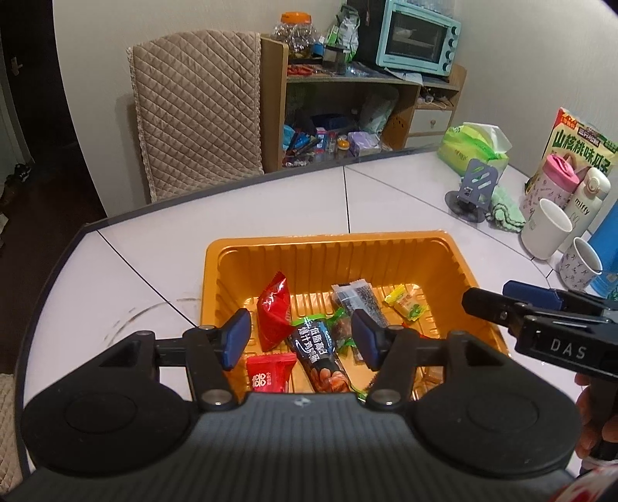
From where the picture was taken, the small red candy at (267, 377) is about 23.1 cm away.
From where the picture was taken, the yellow-green candy at (406, 304) is about 31.2 cm away.
From where the picture was taken, the orange plastic tray at (328, 241) is about 29.4 cm away.
From where the picture was taken, the long dark packet at (320, 355) is about 25.3 cm away.
From where the picture was taken, the teal oven at (420, 37) is about 91.1 cm away.
From where the picture was taken, the red packet at (274, 313) is about 26.2 cm away.
Looking at pixel (212, 197) and pixel (117, 111), what sits nearer the lens is pixel (212, 197).
The depth of pixel (399, 478) is 3.5 cm.
